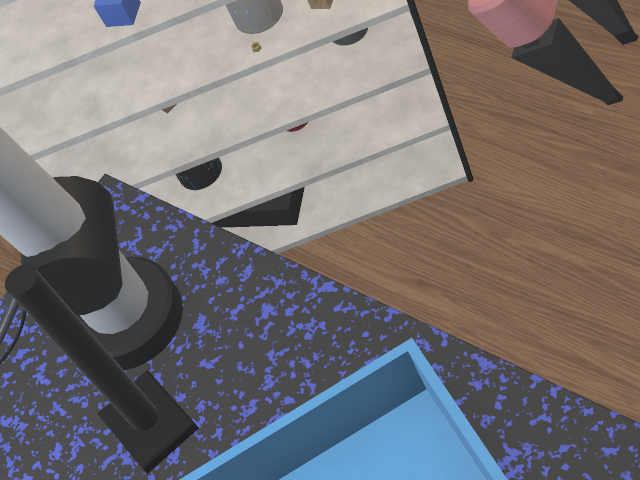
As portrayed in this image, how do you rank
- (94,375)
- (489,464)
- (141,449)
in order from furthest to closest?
(141,449)
(94,375)
(489,464)

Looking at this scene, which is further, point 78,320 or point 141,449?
point 141,449

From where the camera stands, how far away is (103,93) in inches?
73.78

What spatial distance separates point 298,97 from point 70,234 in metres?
0.83

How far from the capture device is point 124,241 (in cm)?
138.4

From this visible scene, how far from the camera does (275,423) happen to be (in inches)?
43.96

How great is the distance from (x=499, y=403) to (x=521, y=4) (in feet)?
1.15

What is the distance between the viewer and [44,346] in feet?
4.38

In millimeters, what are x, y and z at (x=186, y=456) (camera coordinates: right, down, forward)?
(-125, 202, 1213)

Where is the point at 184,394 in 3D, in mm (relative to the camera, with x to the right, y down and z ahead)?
(-131, 149, 1252)

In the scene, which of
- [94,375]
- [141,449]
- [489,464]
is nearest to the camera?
[489,464]

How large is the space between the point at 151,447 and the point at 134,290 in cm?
15.3

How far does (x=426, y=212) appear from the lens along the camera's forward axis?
83.06 inches

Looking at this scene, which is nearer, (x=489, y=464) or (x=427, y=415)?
(x=489, y=464)

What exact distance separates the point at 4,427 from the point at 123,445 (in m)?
0.15

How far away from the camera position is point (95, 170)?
6.506 feet

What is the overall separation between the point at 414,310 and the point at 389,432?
0.86 metres

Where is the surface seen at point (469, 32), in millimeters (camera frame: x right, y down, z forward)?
(265, -368, 2302)

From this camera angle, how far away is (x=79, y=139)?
184.6 centimetres

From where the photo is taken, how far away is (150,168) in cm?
195.2

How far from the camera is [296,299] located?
127.6 cm

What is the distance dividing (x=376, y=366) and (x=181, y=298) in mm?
275
